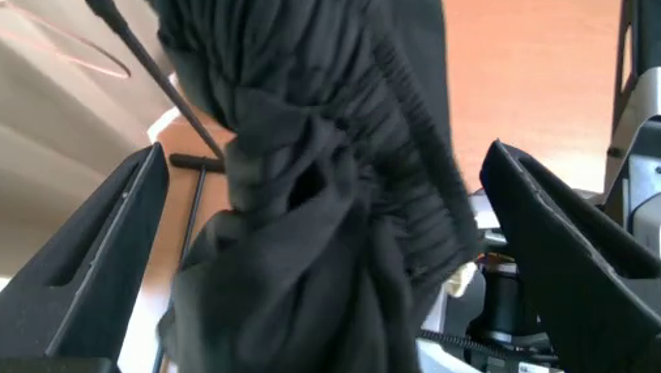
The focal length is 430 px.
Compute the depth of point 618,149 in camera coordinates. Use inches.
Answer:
About 17.4in.
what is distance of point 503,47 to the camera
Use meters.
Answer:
Estimated at 1.436m.
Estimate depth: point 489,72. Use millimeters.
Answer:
Close to 1412mm.
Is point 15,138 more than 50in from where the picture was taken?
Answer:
no
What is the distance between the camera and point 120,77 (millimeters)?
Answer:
Roughly 992mm.
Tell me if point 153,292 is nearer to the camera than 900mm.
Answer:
no
